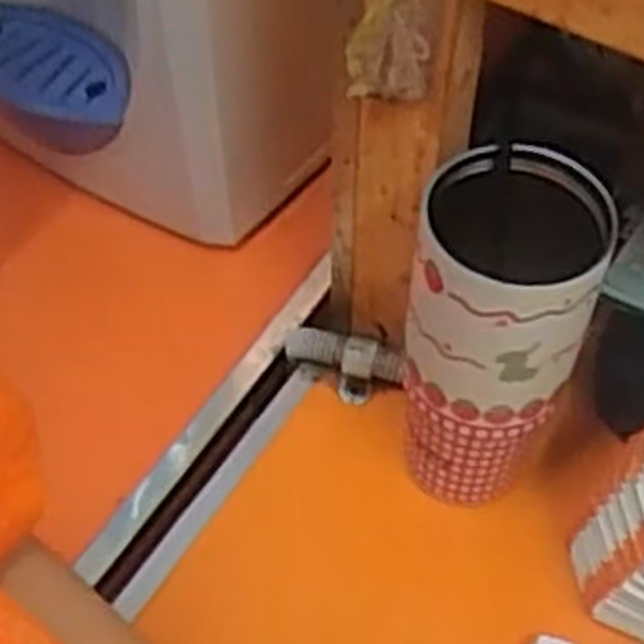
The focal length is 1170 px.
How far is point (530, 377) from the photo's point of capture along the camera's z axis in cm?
56.6

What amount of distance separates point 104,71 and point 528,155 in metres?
0.327

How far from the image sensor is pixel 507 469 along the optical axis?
0.657m

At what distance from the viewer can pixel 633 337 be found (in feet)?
2.606

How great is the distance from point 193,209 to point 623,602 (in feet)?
1.309

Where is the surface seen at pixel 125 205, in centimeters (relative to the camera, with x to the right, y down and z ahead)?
(-14.1, -8.4, 84.1)

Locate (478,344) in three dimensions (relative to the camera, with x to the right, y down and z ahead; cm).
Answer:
(7.3, 1.1, 54.7)

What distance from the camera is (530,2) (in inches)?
20.12

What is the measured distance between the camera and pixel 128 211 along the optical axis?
836 millimetres

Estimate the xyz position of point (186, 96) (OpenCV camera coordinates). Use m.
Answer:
(-0.086, -0.144, 0.746)

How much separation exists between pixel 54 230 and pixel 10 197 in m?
0.039

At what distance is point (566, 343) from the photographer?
55.6cm

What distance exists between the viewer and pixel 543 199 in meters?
0.562

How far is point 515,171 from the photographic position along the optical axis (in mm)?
570

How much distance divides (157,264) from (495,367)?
347 millimetres

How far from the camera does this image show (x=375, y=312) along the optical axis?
0.713 m
